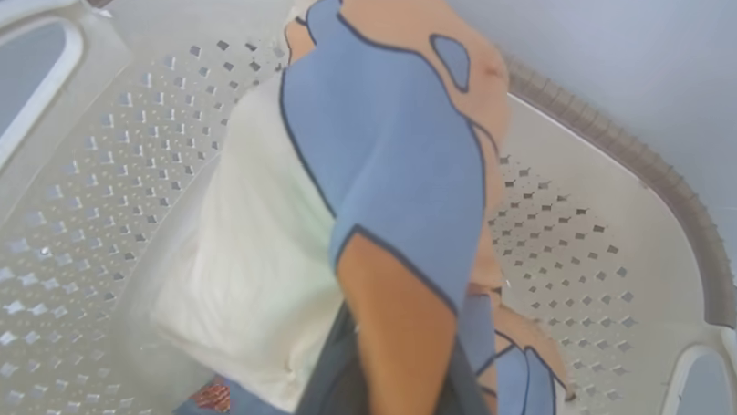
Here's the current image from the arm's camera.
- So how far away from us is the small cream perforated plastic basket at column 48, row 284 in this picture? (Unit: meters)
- 0.203 m
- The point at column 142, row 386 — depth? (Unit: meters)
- 0.230 m
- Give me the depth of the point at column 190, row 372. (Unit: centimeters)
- 24.0 cm
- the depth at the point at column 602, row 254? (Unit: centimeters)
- 20.8 cm
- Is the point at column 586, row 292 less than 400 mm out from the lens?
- yes
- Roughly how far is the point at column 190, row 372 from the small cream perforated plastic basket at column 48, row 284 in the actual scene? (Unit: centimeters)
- 8.0 cm
